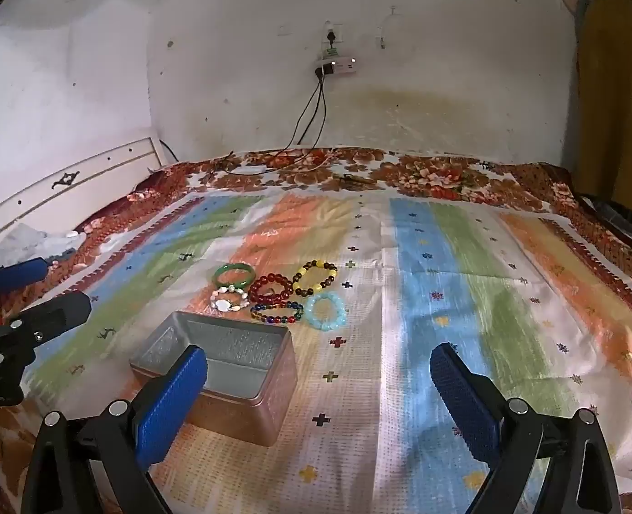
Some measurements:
> Depth of the point at (314,35) from the viewer?
1: 90 cm
2: 180 cm
1
> Under 240 cm from the camera, the point at (424,131)?
1: Yes
2: No
1
> What's the spatial distance between the point at (456,479) and the point at (382,57)?
1: 86 cm
2: 125 cm
2
> Which of the point at (456,479) and the point at (392,272) is at the front, depth-wise?
1: the point at (456,479)
2: the point at (392,272)
1
> From the point at (314,35), how far is the point at (392,272)?
1: 63 cm
2: 178 cm
3: 106 cm
3
> From where this photo was taken, how far away is the point at (551,319)?
1: 15 cm
2: 7 cm
3: 4 cm
4: 31 cm
4
> At what distance from the camera does the point at (207,428) appear?
1: 43 cm
2: 21 cm
2
> distance from camera to the point at (382,57)?
1: 90 cm
2: 165 cm
1
